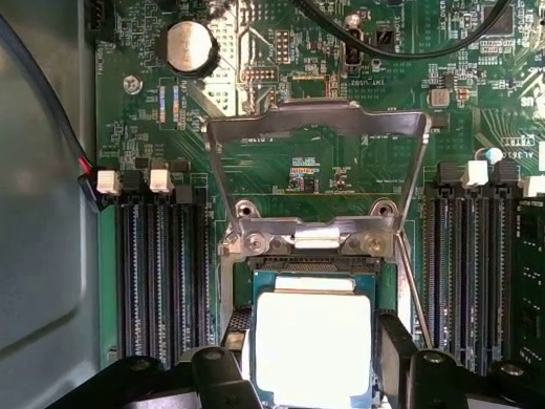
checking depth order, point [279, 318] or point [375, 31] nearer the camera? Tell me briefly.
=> Should be point [279, 318].
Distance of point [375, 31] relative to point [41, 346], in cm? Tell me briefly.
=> 16.9 centimeters
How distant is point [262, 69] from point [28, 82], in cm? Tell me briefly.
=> 8.3 centimeters
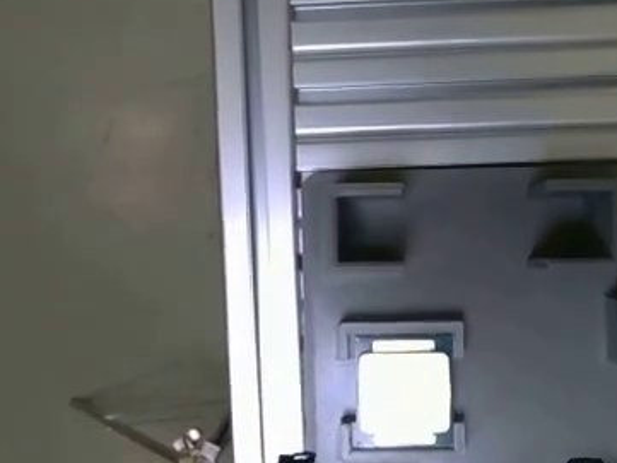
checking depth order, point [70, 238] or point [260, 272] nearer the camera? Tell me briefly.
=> Should be point [260, 272].
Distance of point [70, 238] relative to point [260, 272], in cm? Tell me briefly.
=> 98.9 centimeters
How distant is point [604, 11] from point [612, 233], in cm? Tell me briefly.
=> 11.3 centimeters
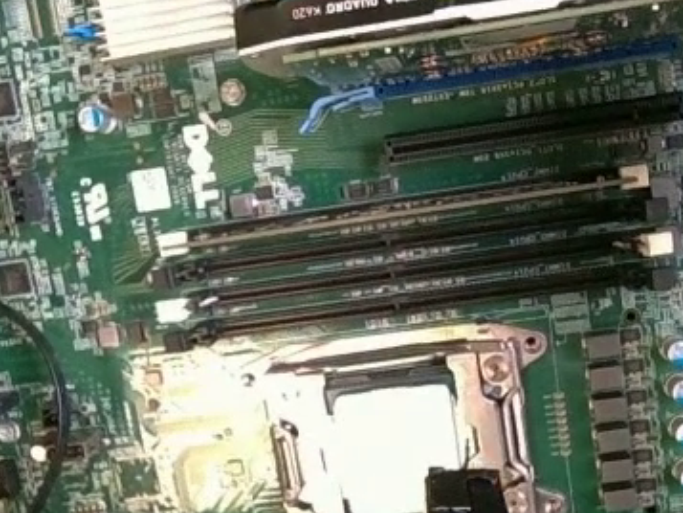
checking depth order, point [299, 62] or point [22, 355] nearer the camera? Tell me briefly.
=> Should be point [299, 62].
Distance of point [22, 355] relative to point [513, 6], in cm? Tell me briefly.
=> 19.9 centimeters
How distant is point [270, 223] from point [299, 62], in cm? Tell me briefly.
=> 8.0 centimeters
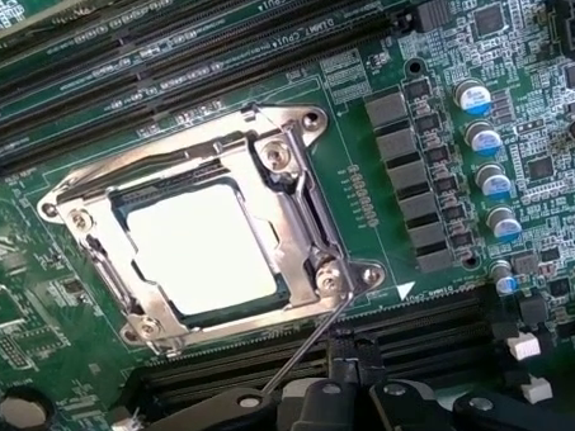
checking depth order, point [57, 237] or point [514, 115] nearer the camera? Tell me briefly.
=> Should be point [514, 115].
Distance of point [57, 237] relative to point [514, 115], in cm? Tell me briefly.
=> 15.3 centimeters
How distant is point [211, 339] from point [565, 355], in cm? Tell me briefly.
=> 12.8 centimeters
